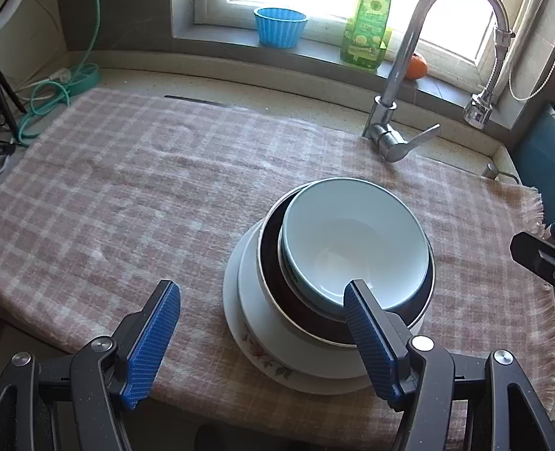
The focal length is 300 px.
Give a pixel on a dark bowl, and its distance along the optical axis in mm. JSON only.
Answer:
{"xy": [307, 315], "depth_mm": 184}

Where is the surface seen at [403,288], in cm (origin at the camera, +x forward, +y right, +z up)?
(18.6, 8.5, -4.3)

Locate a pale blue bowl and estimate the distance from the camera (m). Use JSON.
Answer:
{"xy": [355, 238], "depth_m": 0.213}

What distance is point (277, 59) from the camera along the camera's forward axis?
21.25 inches

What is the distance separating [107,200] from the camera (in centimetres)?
34.0

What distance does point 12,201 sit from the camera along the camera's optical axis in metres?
0.311

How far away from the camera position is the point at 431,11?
51.2 centimetres

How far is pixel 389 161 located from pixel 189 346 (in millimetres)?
378

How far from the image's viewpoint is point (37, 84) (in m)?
0.420

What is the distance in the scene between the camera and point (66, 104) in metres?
0.493

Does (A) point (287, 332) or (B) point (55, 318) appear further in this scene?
(B) point (55, 318)

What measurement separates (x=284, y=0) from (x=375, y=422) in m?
0.790

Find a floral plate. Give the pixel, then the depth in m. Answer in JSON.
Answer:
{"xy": [268, 358], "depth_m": 0.238}

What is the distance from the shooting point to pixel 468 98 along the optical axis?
0.556m

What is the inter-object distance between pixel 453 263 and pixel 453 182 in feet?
0.554

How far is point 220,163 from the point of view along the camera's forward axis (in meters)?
0.392

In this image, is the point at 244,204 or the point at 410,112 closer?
the point at 244,204

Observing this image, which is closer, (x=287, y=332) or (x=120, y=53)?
(x=287, y=332)

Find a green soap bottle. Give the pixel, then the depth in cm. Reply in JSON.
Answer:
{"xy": [367, 20], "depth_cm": 44.1}

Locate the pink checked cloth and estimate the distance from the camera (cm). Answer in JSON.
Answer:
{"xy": [122, 200], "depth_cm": 34.2}

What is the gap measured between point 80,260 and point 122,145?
0.193 meters

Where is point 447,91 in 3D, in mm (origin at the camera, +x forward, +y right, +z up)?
(546, 389, 294)
